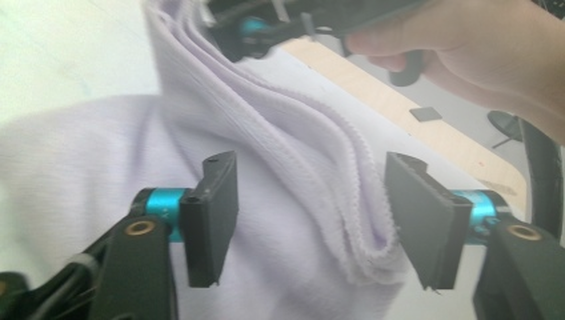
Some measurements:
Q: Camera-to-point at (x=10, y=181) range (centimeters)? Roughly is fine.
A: 14 cm.
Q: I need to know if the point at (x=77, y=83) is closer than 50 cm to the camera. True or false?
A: True.
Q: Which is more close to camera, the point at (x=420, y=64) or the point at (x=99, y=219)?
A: The point at (x=99, y=219).
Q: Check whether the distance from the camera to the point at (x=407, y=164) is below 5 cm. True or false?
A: False.
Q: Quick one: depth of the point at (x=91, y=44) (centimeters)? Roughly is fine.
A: 24 cm.
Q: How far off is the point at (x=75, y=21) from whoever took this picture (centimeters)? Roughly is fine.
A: 25 cm.
